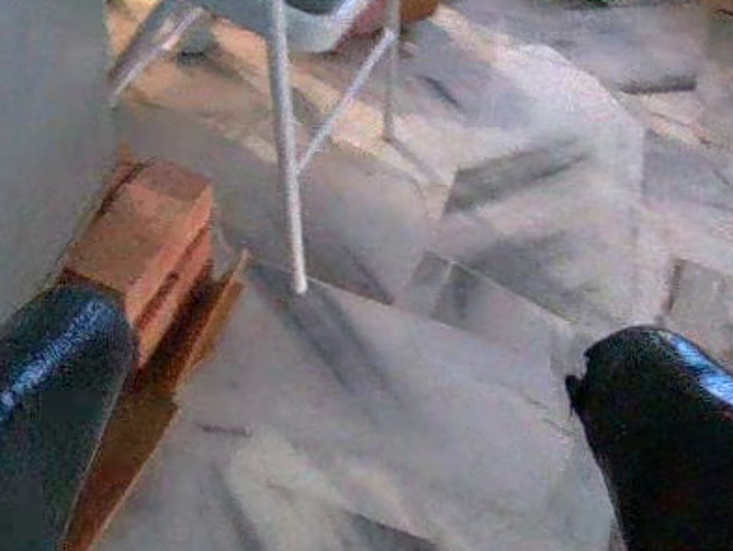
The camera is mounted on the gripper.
Q: Depth-wise, which is further back, the point at (416, 381) or the point at (659, 275)?
A: the point at (659, 275)
Q: Estimate the extra distance from the camera to the point at (362, 437) compared with the point at (625, 449). Report lengths in meters.
A: 0.856 metres
Q: How far from the camera would you say the point at (6, 389) is, in meters?
A: 0.071 metres
Q: Tell me how far into the scene the point at (513, 523) sits, measured from the camera. Report lengths in meters.
A: 0.923 metres
Q: what is distance between the point at (362, 437) and the point at (416, 381)
Report lengths in meters.
A: 0.119 metres
